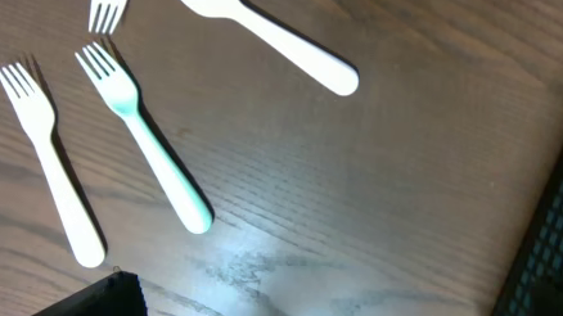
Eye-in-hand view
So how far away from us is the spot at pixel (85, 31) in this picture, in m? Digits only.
0.329

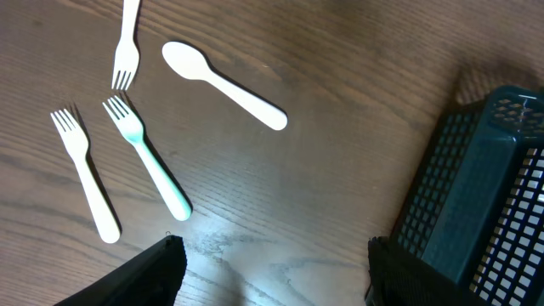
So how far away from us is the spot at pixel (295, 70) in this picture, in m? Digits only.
0.321

